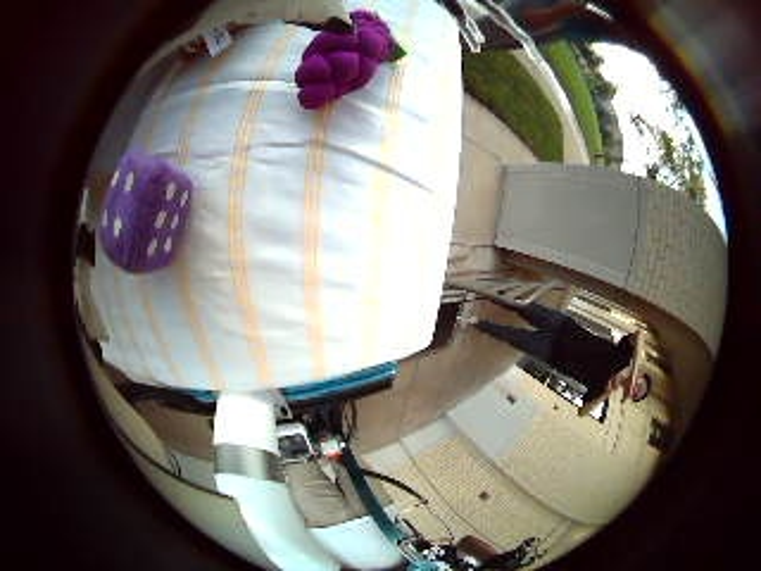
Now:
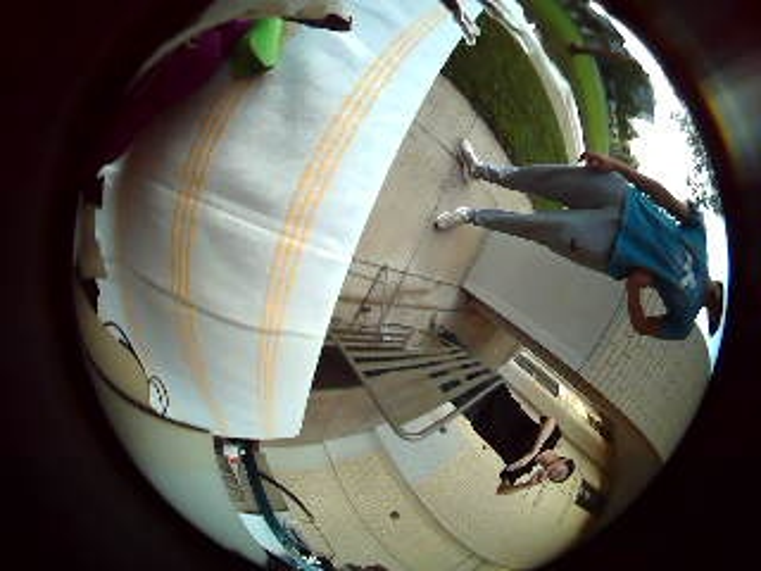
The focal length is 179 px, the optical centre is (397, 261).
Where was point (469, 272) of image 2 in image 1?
[497, 227]
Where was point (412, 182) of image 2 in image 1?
hidden
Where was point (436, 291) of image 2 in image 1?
[473, 255]
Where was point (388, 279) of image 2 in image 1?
hidden
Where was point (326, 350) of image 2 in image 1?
hidden
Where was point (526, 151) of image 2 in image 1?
[510, 104]
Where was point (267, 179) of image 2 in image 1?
[424, 109]
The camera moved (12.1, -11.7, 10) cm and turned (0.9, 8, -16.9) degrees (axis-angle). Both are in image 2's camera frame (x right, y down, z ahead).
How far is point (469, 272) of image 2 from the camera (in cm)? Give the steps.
Match in image 1: (497, 227)
Lens distortion: too large to triangulate
Estimated depth ~ 155.7 cm
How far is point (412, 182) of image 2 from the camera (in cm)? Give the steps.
Match in image 1: hidden, so can't triangulate
Estimated depth ~ 93.6 cm
